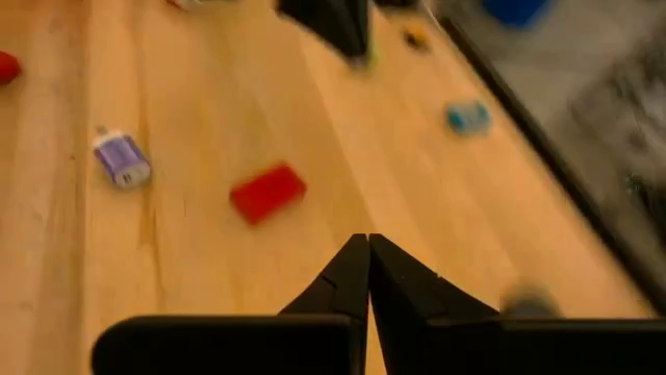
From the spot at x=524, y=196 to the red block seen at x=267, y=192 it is 347 millimetres.
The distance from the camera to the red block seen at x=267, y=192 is 300 millimetres.
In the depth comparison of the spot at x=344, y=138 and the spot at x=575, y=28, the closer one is the spot at x=344, y=138.
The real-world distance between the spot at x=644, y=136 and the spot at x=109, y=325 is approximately 2881 millimetres.
